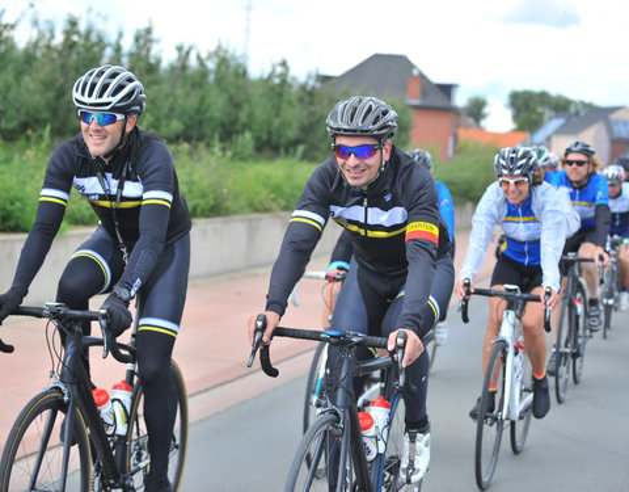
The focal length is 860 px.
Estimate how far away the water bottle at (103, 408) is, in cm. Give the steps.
Edge pixels: (97, 387), (112, 434)
Real span ≈ 21.3 cm
Span in the image = sqrt((112 - 97)^2 + (434 - 387)^2) = 49 px
Depth = focal length * real span / span in the image = 860 * 21.3 / 49 = 373.8 cm
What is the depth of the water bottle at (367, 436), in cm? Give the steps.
Edge pixels: (364, 411), (372, 460)
Real span ≈ 21.1 cm
Span in the image = sqrt((372 - 364)^2 + (460 - 411)^2) = 50 px
Depth = focal length * real span / span in the image = 860 * 21.1 / 50 = 362.9 cm
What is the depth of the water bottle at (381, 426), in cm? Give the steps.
Edge pixels: (379, 395), (379, 453)
Real span ≈ 25.0 cm
Span in the image = 453 - 395 = 58 px
Depth = focal length * real span / span in the image = 860 * 25.0 / 58 = 370.7 cm
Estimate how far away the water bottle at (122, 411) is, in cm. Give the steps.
Edge pixels: (122, 380), (118, 435)
Real span ≈ 25.3 cm
Span in the image = sqrt((122 - 118)^2 + (435 - 380)^2) = 55 px
Depth = focal length * real span / span in the image = 860 * 25.3 / 55 = 395.6 cm
